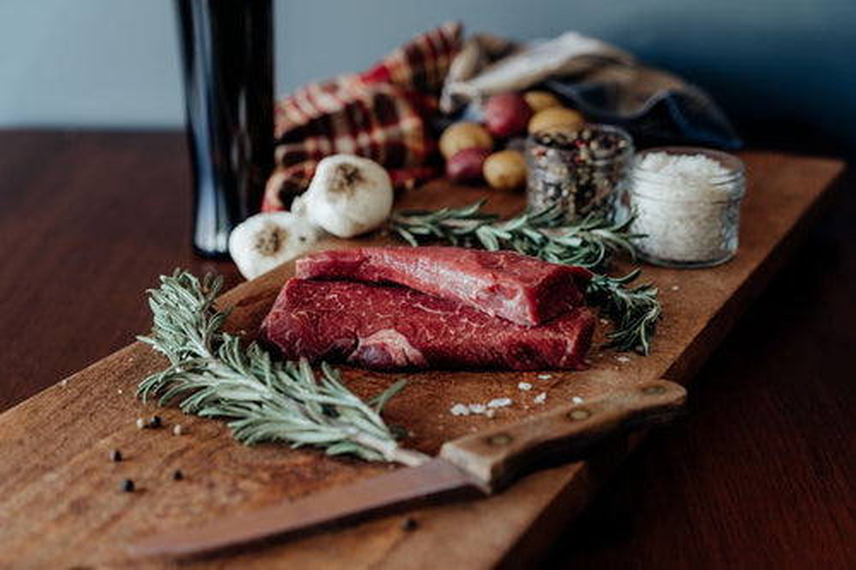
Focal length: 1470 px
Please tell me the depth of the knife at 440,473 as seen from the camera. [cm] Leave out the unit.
56.8
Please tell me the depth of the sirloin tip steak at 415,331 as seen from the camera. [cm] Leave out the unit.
66.6
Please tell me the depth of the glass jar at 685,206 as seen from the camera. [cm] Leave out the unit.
75.6
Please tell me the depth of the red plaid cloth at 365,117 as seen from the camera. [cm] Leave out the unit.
96.3
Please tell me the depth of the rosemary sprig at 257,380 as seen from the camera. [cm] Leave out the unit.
62.1
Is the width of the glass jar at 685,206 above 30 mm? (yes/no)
Yes.
